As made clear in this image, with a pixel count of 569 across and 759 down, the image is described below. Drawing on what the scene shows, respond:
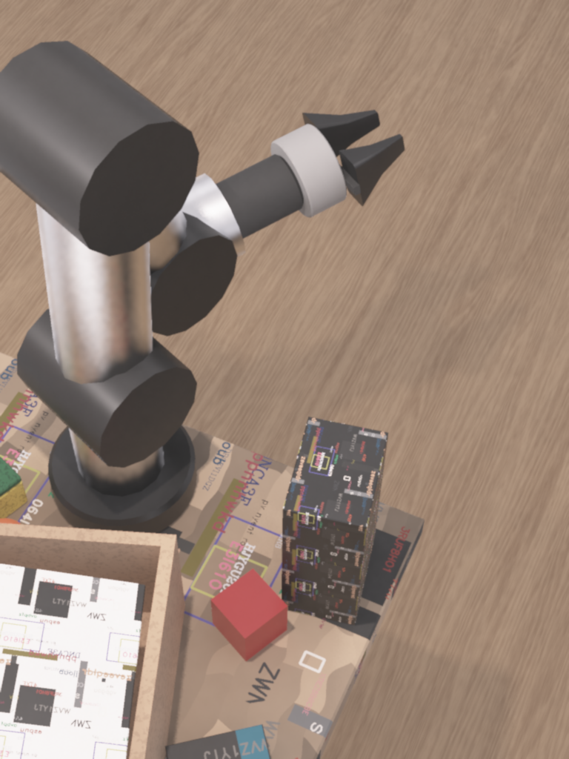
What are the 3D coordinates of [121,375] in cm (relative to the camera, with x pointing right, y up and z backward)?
(-12.4, 0.3, -93.0)

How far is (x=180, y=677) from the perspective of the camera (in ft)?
3.283

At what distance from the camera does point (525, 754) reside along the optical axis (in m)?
1.581

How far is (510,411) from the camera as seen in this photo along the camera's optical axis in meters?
1.905

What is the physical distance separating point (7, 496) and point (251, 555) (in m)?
0.218

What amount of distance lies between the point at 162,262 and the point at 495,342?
3.668 feet

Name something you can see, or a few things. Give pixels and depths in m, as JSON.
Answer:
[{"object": "cube", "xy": [249, 614], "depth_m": 0.986}]

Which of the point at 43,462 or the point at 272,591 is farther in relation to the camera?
the point at 43,462

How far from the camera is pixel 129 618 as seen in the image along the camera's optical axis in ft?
2.946

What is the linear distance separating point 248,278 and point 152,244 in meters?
1.154

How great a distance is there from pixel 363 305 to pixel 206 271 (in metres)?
1.040

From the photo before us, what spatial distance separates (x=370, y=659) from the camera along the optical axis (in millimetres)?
1658

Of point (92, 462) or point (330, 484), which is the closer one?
point (330, 484)

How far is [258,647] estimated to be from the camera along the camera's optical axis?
1007 millimetres

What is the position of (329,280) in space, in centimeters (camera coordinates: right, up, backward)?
(7.5, 16.6, -206.3)

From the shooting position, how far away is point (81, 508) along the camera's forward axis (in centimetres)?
105.4

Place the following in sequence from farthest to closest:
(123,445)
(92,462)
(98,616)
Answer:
(92,462) → (123,445) → (98,616)

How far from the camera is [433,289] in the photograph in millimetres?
2053
